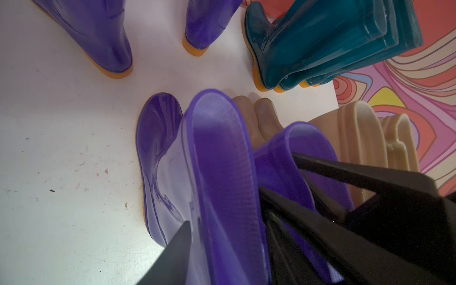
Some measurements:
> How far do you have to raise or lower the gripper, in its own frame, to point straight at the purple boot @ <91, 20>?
0.120 m up.
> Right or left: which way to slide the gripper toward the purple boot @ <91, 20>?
Left.
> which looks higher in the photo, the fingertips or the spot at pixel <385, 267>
The fingertips.
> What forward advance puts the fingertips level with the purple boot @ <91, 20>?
Roughly 0.154 m.
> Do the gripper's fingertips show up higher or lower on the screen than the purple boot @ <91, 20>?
Lower.
